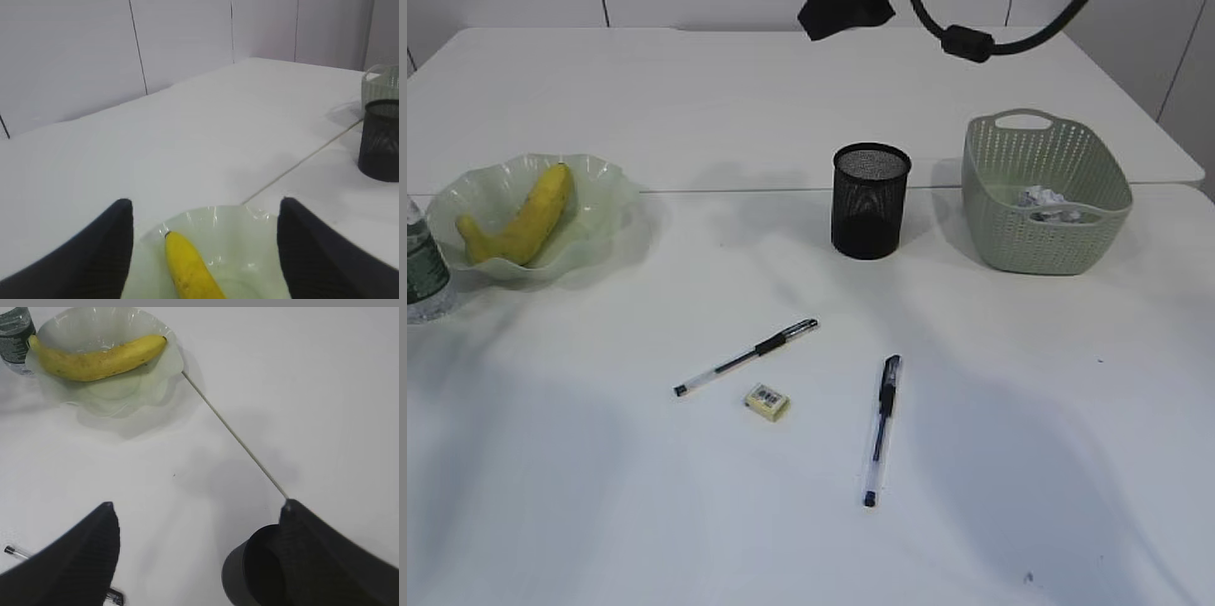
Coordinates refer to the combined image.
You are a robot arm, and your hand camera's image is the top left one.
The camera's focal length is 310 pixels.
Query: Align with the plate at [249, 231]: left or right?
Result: Right
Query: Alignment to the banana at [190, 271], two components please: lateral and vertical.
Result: Left: 0.013 m / down: 0.163 m
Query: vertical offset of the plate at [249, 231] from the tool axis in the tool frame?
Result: Down: 0.161 m
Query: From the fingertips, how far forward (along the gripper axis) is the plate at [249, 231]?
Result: 0.201 m
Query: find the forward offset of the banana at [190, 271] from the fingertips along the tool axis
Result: 0.141 m
